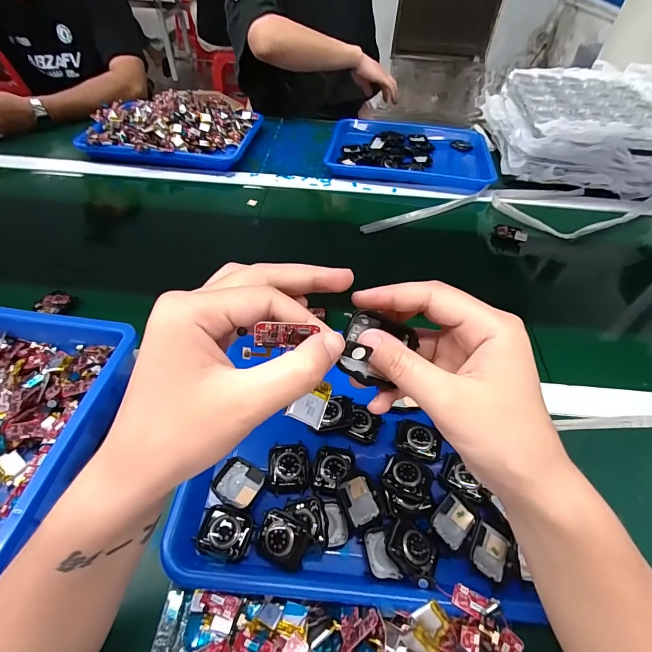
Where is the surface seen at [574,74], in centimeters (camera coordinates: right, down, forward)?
(53.3, -53.9, 80.6)

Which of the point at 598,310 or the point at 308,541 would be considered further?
the point at 598,310

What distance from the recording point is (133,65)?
0.94 m

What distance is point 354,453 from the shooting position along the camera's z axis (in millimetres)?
351

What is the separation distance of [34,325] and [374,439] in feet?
1.31

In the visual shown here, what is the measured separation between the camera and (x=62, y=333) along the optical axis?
43.9 centimetres

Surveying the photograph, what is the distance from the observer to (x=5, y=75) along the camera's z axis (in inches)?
51.17

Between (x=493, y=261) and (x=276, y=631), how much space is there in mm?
1838

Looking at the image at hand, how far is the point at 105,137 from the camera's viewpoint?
2.486 ft

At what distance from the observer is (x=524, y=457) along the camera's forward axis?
6.91 inches

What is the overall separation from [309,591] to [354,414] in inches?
5.81

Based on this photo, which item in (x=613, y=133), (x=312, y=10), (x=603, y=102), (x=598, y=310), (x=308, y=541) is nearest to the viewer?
(x=308, y=541)

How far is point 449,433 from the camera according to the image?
0.595 ft

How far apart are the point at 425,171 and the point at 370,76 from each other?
0.36 m

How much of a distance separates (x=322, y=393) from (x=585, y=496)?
0.14 metres

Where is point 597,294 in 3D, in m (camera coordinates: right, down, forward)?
(1.150, -0.133, 1.593)

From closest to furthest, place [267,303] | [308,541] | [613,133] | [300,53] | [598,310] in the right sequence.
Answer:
1. [267,303]
2. [308,541]
3. [613,133]
4. [300,53]
5. [598,310]

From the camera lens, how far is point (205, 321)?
0.15 m

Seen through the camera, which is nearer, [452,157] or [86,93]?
[452,157]

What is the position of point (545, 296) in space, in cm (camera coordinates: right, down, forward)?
(101.1, -13.6, 173.3)

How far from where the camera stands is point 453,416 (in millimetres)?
179

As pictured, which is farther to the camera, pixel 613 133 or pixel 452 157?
pixel 452 157

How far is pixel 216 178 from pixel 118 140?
228 millimetres
